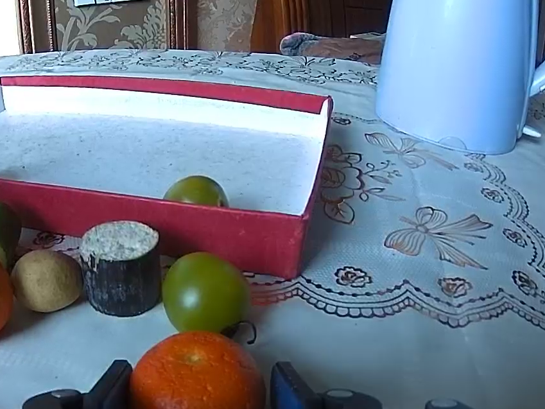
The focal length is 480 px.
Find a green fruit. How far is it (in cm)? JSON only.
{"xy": [206, 294], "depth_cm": 17.4}
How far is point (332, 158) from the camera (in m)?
0.334
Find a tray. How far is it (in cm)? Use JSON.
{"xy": [81, 152], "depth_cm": 33.9}
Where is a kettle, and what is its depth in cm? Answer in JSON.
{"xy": [459, 77], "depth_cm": 34.7}
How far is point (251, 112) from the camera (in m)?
0.366
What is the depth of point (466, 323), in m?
0.191
